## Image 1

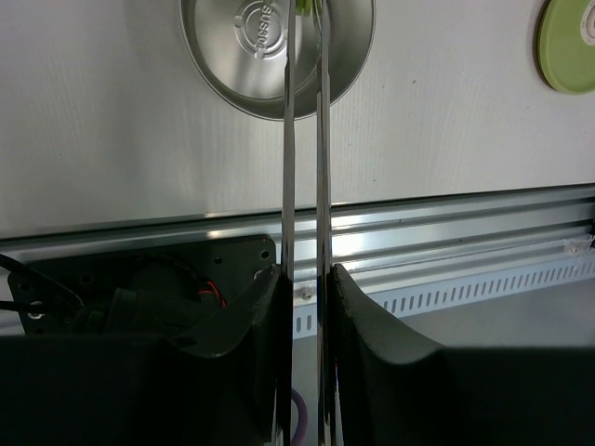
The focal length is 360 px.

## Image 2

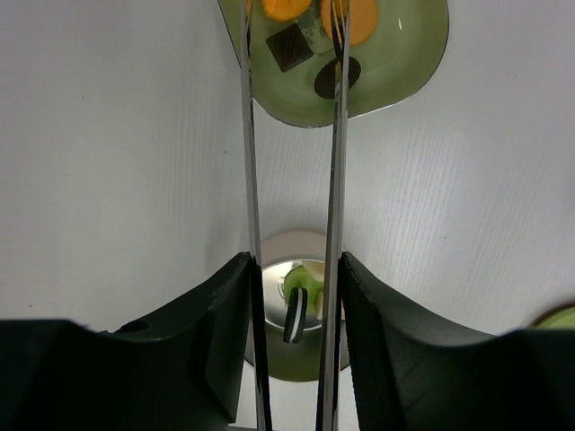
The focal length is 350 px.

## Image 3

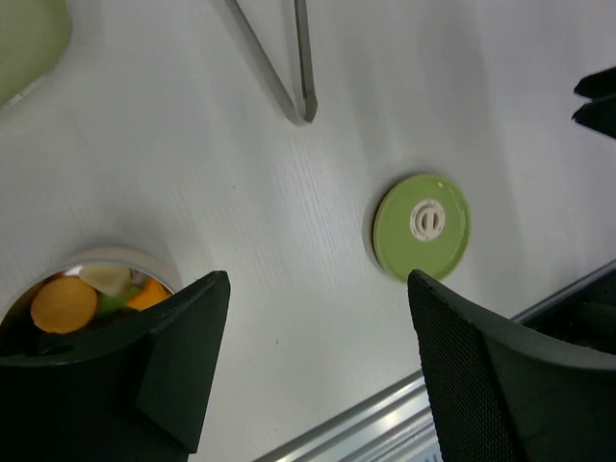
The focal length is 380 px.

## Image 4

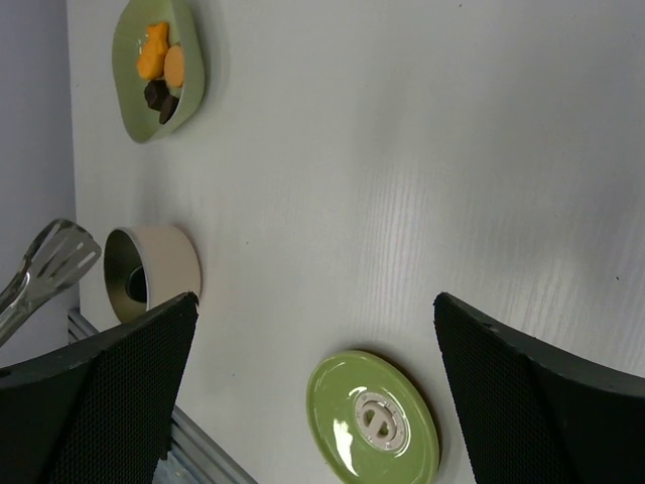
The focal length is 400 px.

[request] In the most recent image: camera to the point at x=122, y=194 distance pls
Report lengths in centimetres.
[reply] 54.6 centimetres.
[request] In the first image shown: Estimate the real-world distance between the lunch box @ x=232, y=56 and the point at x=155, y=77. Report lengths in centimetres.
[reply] 5.6 centimetres.
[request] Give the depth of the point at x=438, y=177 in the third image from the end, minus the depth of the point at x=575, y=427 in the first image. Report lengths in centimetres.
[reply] 27.4 centimetres.
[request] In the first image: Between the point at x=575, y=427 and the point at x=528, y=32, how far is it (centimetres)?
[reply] 39.9 centimetres.
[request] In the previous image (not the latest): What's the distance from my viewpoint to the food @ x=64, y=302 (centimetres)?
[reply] 25.4 centimetres.
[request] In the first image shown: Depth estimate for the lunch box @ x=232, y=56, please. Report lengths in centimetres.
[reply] 26.1 centimetres.
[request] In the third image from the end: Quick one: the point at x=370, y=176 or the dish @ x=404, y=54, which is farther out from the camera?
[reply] The point at x=370, y=176.
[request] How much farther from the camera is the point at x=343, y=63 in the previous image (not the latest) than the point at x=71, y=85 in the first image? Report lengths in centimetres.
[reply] 10.3 centimetres.
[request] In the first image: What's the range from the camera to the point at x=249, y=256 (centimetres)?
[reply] 31.8 centimetres.
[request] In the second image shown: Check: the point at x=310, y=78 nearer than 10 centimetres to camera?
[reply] Nope.
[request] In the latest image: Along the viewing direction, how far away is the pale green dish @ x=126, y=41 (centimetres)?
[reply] 44.1 centimetres.
